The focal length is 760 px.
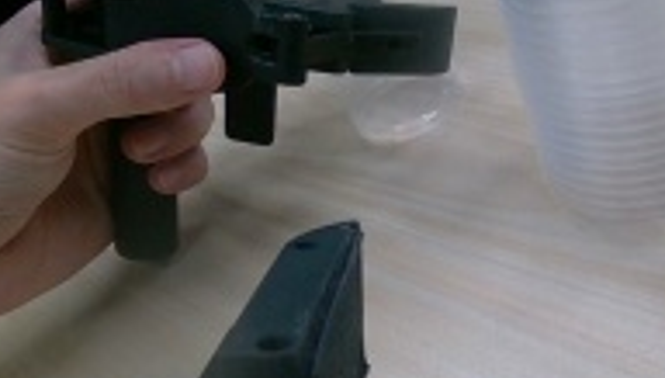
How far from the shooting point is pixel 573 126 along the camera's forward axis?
22.1cm

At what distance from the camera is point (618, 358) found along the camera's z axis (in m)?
0.193

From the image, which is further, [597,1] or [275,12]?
[275,12]

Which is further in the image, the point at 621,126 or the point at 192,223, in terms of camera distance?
the point at 192,223

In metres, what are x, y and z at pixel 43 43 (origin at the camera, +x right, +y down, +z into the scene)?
(-0.091, -0.046, 0.263)

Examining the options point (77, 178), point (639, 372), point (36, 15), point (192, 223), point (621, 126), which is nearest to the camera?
point (639, 372)

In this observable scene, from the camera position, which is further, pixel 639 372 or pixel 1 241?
pixel 1 241

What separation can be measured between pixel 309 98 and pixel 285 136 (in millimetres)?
30

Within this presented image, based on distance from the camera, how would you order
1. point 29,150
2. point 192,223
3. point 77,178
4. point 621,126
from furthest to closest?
point 192,223 → point 77,178 → point 29,150 → point 621,126

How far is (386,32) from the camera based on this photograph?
10.00 inches

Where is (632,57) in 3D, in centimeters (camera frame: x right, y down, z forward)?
(8.1, -3.6, 19.6)

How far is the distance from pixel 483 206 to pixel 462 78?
9.0 cm

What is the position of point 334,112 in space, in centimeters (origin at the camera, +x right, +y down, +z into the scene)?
(0.2, -3.5, 35.5)

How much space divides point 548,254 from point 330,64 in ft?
0.305

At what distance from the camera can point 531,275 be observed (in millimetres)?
229

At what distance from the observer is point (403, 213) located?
0.915 feet

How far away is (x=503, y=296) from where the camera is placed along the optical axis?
0.227 m

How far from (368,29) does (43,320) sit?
177 mm

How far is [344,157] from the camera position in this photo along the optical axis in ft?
1.060

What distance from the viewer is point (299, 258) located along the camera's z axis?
9.3 centimetres

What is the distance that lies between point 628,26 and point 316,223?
5.71 inches

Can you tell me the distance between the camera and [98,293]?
1.042 feet

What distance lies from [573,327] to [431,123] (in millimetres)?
130
